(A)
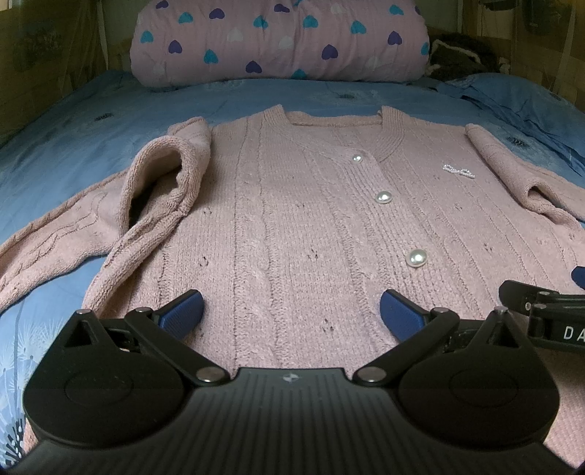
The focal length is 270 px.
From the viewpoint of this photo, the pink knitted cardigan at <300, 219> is 205 mm away.
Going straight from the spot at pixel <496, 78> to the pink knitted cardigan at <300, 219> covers 886 mm.
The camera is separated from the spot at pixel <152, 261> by 173 mm.
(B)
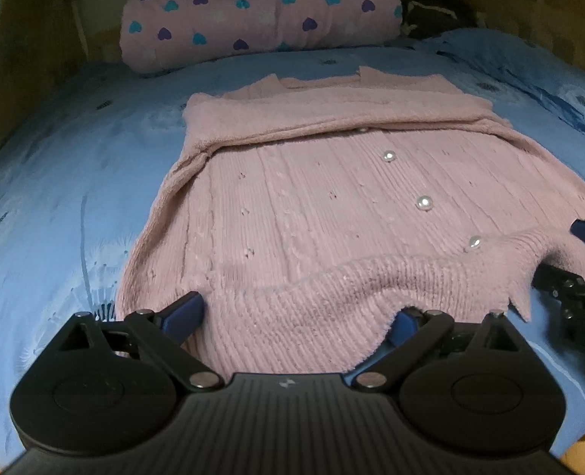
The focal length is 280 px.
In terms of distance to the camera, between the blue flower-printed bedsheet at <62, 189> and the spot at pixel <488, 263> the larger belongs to the blue flower-printed bedsheet at <62, 189>.
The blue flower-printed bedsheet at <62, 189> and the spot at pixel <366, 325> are 424 mm apart.
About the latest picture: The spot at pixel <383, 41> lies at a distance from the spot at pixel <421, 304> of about 914 mm.
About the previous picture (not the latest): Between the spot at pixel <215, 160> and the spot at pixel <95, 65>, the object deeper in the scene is the spot at pixel <95, 65>.
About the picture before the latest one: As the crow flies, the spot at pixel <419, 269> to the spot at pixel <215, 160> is 231 mm.
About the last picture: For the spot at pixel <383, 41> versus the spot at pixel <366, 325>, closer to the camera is the spot at pixel <366, 325>.
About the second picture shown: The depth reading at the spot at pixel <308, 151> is 279 mm.
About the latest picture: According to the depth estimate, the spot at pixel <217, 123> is 289 mm from the camera.
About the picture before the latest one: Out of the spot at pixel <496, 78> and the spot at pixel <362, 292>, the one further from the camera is the spot at pixel <496, 78>.
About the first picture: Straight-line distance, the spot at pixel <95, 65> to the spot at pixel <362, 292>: 1726 mm.
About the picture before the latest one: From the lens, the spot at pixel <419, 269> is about 164 mm away.
